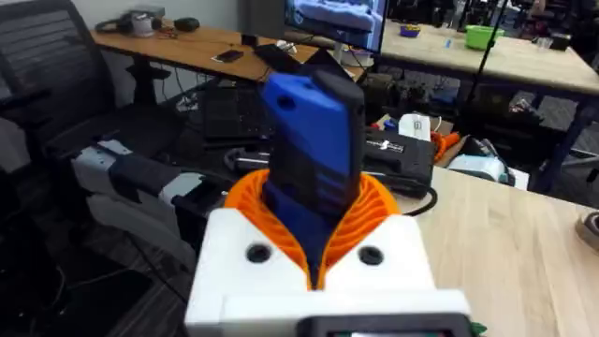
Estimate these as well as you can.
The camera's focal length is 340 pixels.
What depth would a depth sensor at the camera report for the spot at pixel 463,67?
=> 79.1 inches.
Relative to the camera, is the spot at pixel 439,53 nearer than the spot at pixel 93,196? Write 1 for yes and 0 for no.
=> 0
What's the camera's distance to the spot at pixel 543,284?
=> 23.9 inches.
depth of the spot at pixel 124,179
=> 16.6 inches.
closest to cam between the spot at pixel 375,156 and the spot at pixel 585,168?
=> The spot at pixel 375,156.
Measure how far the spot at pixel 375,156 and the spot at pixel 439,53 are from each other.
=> 66.3 inches.
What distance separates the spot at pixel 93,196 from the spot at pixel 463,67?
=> 81.2 inches.
